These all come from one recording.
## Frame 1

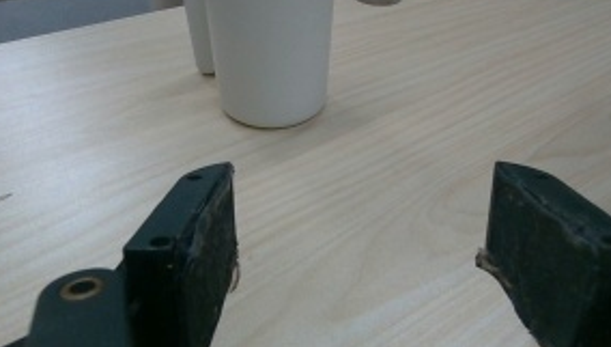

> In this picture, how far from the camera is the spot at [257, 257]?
Roughly 0.209 meters from the viewpoint.
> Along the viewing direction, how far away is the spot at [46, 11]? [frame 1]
About 2.138 meters from the camera.
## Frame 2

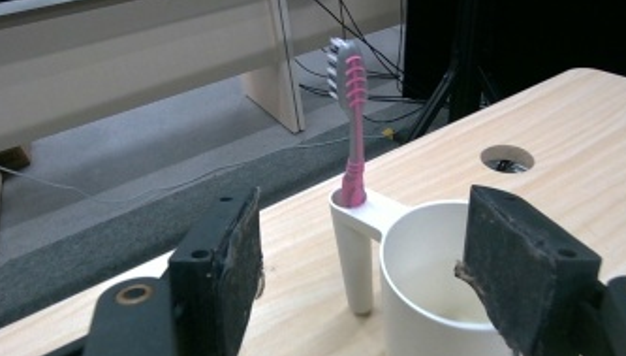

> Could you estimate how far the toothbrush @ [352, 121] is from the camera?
I'd say 0.177 meters.
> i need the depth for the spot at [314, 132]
1.785 meters or so.
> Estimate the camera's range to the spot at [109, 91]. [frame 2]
Depth: 1.352 meters.
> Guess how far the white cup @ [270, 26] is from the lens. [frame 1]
Looks like 0.240 meters.
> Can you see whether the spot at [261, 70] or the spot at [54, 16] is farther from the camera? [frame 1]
I think the spot at [54, 16].
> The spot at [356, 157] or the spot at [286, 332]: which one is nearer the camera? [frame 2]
The spot at [356, 157] is closest.
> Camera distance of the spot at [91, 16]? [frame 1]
It's roughly 2.102 meters from the lens.
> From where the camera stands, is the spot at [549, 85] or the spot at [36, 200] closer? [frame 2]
That's the spot at [549, 85].
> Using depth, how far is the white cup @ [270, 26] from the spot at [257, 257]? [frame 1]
Estimated: 0.117 meters.
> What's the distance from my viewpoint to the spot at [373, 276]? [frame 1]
Close to 0.202 meters.
